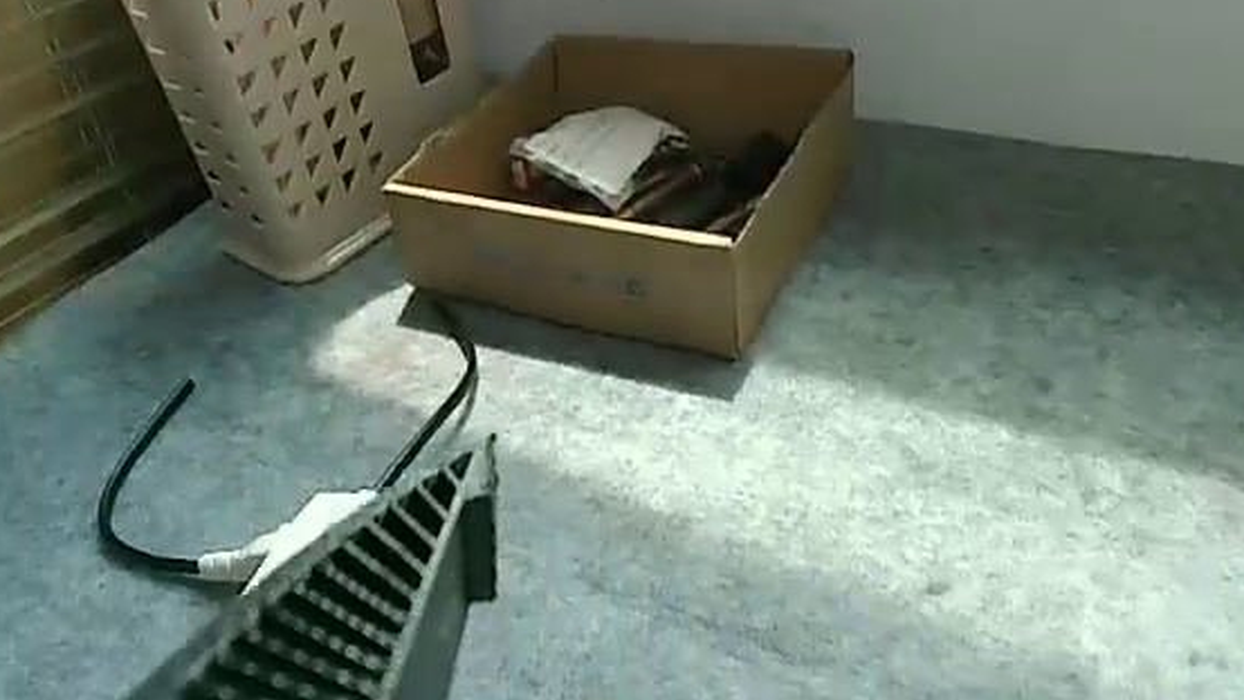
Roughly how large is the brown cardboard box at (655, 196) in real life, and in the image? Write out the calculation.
Actual span ~ 18.1 cm
Edges: (389, 183), (829, 206)
Apparent span = sqrt((829 - 389)**2 + (206 - 183)**2) = 441 px
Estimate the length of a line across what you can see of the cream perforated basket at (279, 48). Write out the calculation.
Actual span ~ 14.0 cm
Edges: (172, 104), (465, 26)
Apparent span = sqrt((465 - 172)**2 + (104 - 26)**2) = 303 px
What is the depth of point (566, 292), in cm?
38.3
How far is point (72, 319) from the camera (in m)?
0.45
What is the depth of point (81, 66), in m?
0.54
